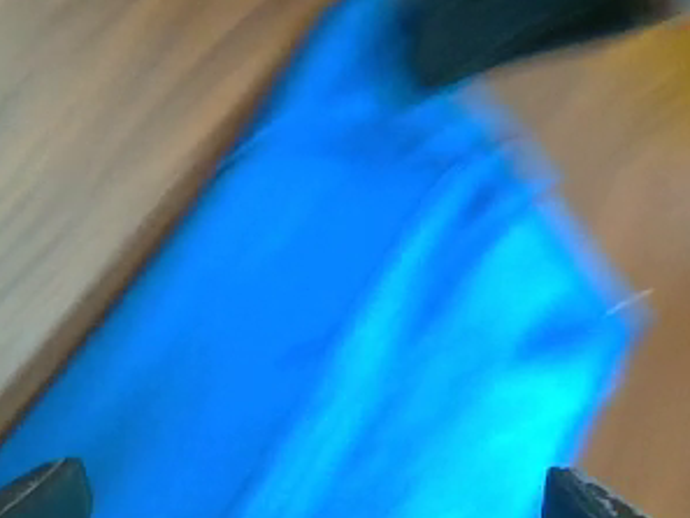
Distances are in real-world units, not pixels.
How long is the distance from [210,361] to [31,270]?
0.05 meters

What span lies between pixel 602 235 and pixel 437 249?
0.11 meters

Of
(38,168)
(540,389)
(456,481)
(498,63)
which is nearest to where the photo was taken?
(38,168)

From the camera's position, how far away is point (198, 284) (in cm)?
24.1

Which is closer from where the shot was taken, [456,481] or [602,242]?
[456,481]

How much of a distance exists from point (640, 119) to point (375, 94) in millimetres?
173

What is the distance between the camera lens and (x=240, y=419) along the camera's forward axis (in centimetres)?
24.1

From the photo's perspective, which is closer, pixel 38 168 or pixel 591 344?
pixel 38 168

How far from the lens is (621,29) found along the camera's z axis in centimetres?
24.4

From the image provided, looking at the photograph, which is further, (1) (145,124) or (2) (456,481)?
(2) (456,481)

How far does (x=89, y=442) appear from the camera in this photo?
21.5 cm

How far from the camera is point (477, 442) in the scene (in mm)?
299

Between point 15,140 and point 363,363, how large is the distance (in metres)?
0.12

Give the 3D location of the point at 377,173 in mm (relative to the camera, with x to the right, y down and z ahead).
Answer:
(10, -26, 286)

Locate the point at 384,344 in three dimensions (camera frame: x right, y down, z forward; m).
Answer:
(0.012, 0.027, 0.276)

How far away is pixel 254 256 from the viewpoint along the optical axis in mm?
252

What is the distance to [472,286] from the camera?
30.7 cm

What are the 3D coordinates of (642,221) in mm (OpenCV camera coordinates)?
(131, -16, 399)

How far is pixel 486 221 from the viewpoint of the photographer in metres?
0.32

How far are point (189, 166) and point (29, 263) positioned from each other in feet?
0.17

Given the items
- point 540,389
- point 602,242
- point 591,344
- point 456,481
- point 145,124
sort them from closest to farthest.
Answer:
1. point 145,124
2. point 456,481
3. point 540,389
4. point 591,344
5. point 602,242

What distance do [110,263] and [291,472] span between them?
7.5 cm

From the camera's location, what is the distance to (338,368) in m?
0.26
